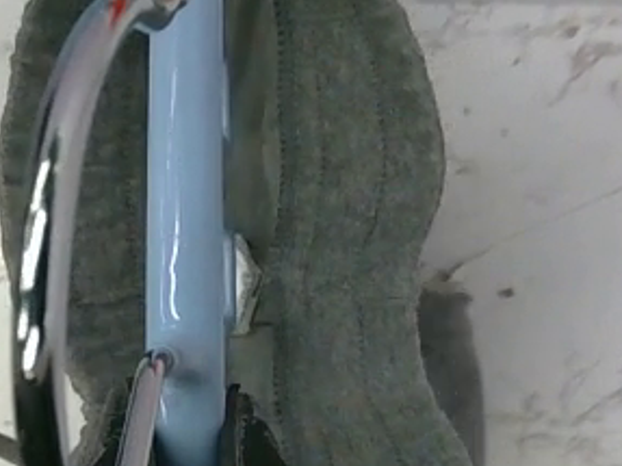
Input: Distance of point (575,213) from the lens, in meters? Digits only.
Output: 0.471
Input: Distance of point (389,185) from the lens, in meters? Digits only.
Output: 0.205
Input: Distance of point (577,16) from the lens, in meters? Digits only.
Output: 0.484
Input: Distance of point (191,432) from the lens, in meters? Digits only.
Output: 0.114
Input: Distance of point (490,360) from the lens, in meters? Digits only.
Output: 0.459
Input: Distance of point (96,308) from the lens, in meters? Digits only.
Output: 0.197
